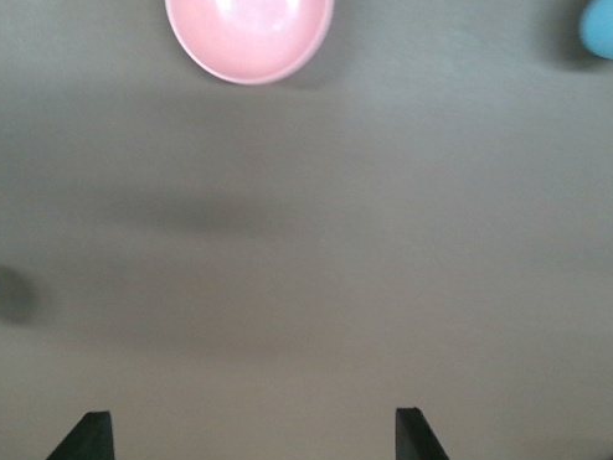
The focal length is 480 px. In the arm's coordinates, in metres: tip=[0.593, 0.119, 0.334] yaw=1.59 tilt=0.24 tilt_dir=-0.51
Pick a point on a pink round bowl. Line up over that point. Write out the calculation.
Pink round bowl: at (248, 3)
Going straight down, the gripper lands at: (313, 194)
Error right in the image ≈ -0.057 m
Error up in the image ≈ 0.174 m
Image right, in the arm's axes = (cos(yaw), sin(yaw)) = (cos(1.59), sin(1.59)) = (-0.019, 1.000)
Image up, in the arm's axes = (-sin(yaw), cos(yaw)) = (-1.000, -0.019)
Move = error right * image right + error up * image up = -0.057 * (-0.019, 1.000) + 0.174 * (-1.000, -0.019) = (-0.173, -0.060) m
Goal = tip + move = (0.593, 0.119) + (-0.173, -0.060) = (0.420, 0.059) m
Distance to move = sqrt((-0.173)^2 + (-0.060)^2) = 0.183 m
Lined up before the move (within 0.02 m)? 0.183 >= 0.02, so no
